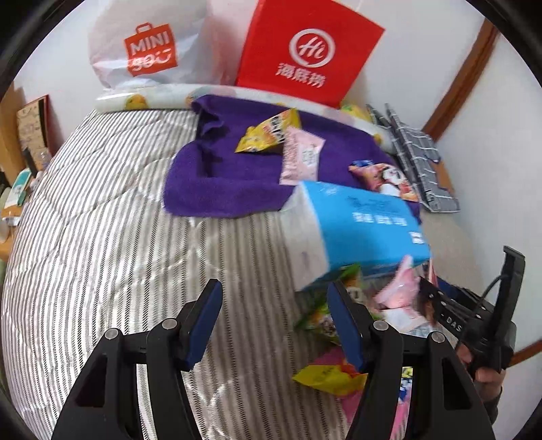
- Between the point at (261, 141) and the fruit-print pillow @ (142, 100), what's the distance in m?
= 0.219
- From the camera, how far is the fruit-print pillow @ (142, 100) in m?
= 0.236
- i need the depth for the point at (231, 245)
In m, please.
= 0.187
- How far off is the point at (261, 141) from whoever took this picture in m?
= 0.250
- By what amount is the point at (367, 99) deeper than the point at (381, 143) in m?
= 0.068
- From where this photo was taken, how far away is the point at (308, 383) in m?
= 0.120
